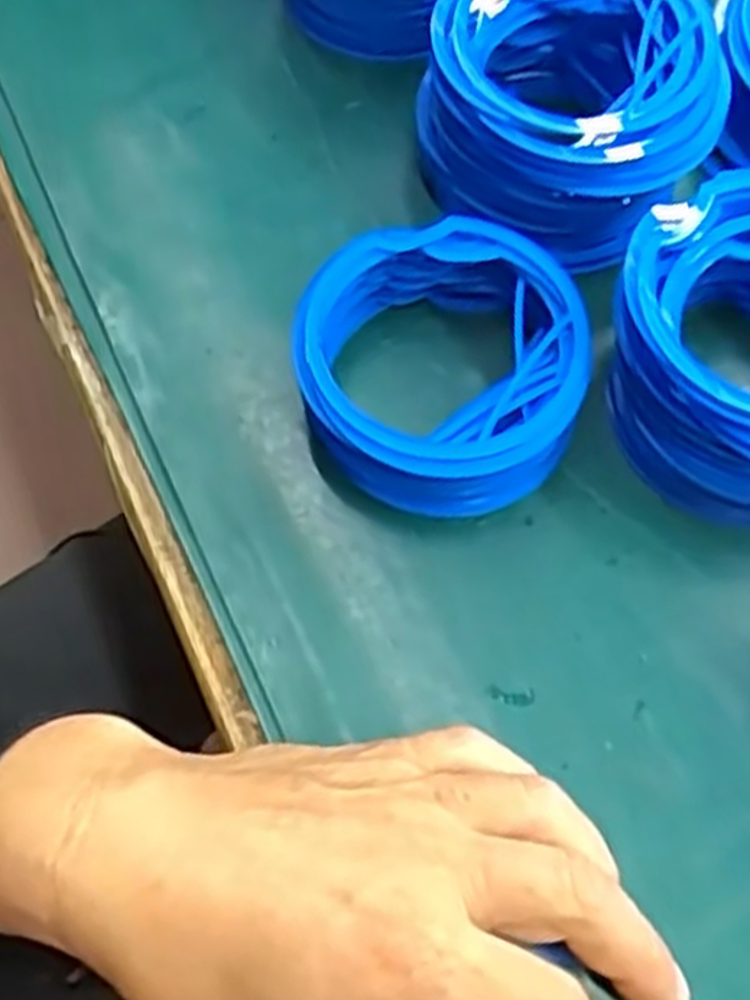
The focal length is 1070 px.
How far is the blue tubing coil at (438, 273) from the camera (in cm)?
37.4
